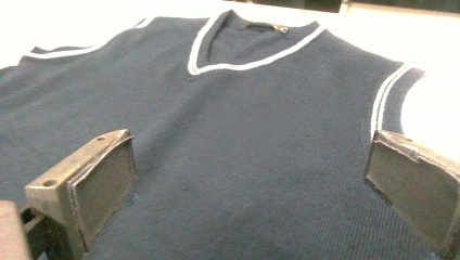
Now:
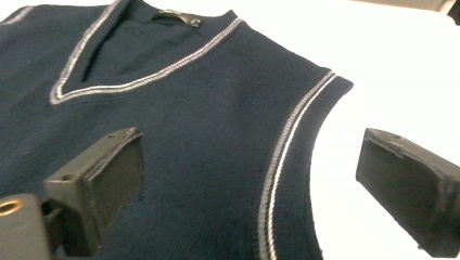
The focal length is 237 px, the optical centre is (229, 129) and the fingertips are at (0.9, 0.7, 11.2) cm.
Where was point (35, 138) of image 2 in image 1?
[184, 95]
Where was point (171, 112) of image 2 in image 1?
[282, 84]
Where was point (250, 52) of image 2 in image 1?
[334, 50]
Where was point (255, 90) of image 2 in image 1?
[345, 73]
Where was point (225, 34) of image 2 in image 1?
[312, 36]
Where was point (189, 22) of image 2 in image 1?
[279, 29]
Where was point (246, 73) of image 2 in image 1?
[335, 63]
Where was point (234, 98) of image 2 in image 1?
[330, 77]
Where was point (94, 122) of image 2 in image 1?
[226, 87]
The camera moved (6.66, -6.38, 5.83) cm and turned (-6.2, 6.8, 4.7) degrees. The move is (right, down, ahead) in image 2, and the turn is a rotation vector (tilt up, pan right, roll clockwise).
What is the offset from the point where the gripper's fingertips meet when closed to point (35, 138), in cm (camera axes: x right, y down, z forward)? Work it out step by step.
Same point in image 1: (184, 95)
Lens distortion: small
Without the rotation = (184, 95) rotated by (6.2, -6.8, -4.7) degrees = (149, 72)
Disparity in x = 149 − 35 = 114 px
Pixels from centre = 149 − 229 = -80 px
Depth = (focal length × move right − pixels from centre × move ahead) / disparity = (237 × 6.66 − (-80) × 5.83) / 114 = (1578.42 − (-466.4)) / 114 = 2044.82 / 114 = 17.9 cm
Right of the camera ≈ -14.8 cm
Down from the camera ≈ 0.6 cm
From the fingertips = (right, down, depth) − fingertips = (-14.8, 0.6, 17.9) − (0.9, 0.7, 11.2) = (-15.7, -0.1, 6.7) cm
Would the fingertips close on that exact spot? no
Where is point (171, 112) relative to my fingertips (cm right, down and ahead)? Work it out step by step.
Same point in image 1: (282, 84)
Lens distortion: small
Without the rotation = (282, 84) rotated by (6.2, -6.8, -4.7) degrees = (249, 55)
Disparity in x = 249 − 171 = 78 px
Pixels from centre = 249 − 229 = 20 px
Depth = (focal length × move right − pixels from centre × move ahead) / disparity = (237 × 6.66 − 20 × 5.83) / 78 = (1578.42 − 116.6) / 78 = 1461.82 / 78 = 18.7 cm
Right of the camera = (x − centre x) × depth / focal length = (171 − 229) × 18.7 / 237 = -4.6 cm
Down from the camera = (y − centre y) × depth / focal length = (112 − 129) × 18.7 / 237 = -1.3 cm
From the fingertips = (right, down, depth) − fingertips = (-4.6, -1.3, 18.7) − (0.9, 0.7, 11.2) = (-5.5, -2.0, 7.5) cm
Would the fingertips close on that exact spot? no
